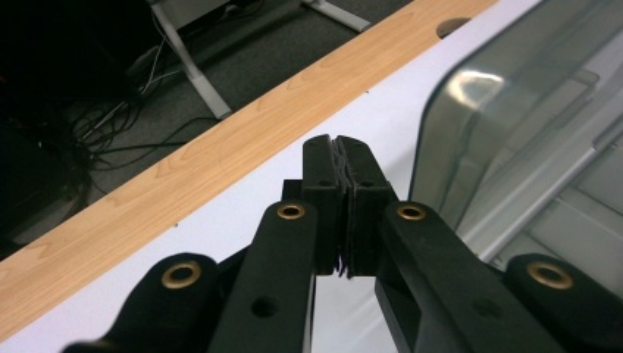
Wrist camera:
(1) Estimate how far from the lens the spot at pixel <218, 269> is. In inches, please. Answer in JSON.
Solution: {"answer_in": 2.5}
(2) How far away from the viewer does the spot at pixel <135, 68> sit? In inches, please. Answer in JSON.
Solution: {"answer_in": 66.1}
(3) How far is the spot at pixel <94, 103> from me, looking through this camera? In inches, please. Answer in JSON.
Solution: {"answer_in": 63.3}
(4) Using depth, how far is the spot at pixel <218, 269> from the spot at pixel <135, 68>? In inches, please. Answer in JSON.
Solution: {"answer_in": 76.6}
